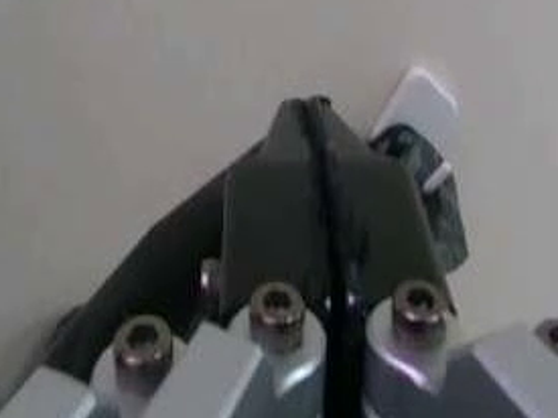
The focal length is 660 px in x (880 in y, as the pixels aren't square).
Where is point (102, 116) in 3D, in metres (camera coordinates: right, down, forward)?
(-0.090, -0.036, 0.330)

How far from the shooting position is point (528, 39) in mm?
448

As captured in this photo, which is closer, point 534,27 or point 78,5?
point 78,5

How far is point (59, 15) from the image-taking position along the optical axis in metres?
0.30

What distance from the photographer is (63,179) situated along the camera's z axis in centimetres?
33.5

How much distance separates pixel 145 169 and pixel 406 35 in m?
0.17

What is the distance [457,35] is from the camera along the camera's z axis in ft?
1.38

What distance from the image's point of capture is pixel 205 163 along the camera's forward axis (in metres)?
0.37

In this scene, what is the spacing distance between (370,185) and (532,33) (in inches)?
14.88

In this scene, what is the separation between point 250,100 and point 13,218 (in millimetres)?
134

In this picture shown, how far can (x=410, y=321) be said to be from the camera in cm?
8.9

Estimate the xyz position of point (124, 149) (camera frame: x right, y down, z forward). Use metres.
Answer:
(-0.082, -0.024, 0.344)

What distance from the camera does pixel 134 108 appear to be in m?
0.34

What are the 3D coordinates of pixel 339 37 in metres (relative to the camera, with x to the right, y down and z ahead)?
(0.035, -0.075, 0.378)

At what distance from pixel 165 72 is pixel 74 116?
0.161ft

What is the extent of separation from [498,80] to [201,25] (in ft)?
0.72

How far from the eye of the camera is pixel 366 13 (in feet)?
1.25

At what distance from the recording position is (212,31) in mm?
340

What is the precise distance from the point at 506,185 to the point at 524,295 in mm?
102
